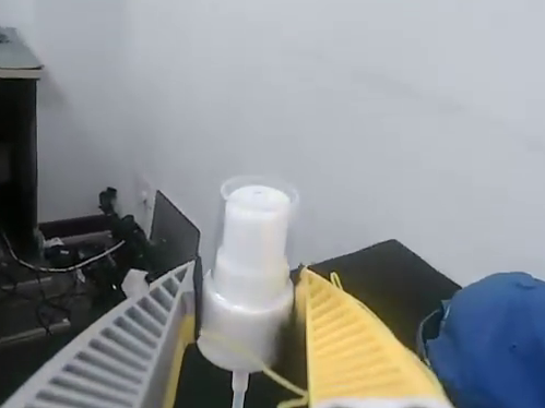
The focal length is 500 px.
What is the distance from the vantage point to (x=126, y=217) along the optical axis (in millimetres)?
1641

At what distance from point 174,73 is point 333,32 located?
1.807 ft

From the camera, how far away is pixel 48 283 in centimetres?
160.4

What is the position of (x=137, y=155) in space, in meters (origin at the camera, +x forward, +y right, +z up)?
(1.485, -0.410, 0.147)

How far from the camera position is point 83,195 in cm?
176.1

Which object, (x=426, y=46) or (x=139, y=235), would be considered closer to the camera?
(x=426, y=46)

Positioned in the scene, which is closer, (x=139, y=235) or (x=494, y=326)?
(x=494, y=326)

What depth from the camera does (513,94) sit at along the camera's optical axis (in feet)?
2.011

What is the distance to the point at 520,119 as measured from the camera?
0.613 meters

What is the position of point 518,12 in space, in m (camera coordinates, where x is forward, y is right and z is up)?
(0.590, 0.289, 0.225)

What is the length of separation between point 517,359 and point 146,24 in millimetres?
1178

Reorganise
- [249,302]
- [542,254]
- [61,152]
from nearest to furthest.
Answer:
[249,302] → [542,254] → [61,152]

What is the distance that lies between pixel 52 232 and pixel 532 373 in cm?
164.0

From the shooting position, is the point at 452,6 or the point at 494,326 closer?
the point at 494,326

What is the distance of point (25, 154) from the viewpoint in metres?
1.634

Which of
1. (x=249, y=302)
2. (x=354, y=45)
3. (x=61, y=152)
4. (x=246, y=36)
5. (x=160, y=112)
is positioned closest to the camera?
(x=249, y=302)

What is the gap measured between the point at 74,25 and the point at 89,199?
1.956 ft

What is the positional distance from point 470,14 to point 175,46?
773 mm

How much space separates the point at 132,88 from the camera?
1424 millimetres

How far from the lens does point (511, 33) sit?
23.63 inches

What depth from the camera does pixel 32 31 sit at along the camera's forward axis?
5.547 feet

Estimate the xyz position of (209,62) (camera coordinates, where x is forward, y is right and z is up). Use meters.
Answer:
(1.112, -0.144, 0.322)

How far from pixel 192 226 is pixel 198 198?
0.099 m
